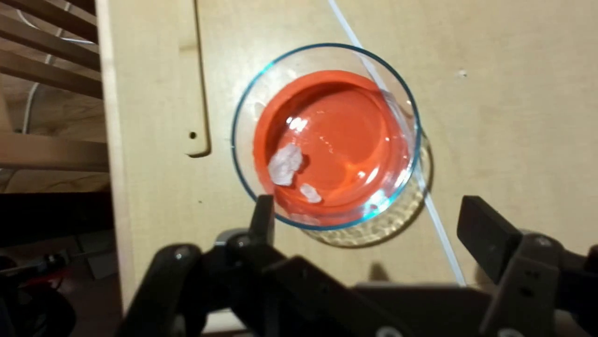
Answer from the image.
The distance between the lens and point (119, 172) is 0.38 m.
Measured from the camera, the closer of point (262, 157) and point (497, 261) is point (497, 261).
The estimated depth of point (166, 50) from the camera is 0.38 m.
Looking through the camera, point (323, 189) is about 0.33 m away.
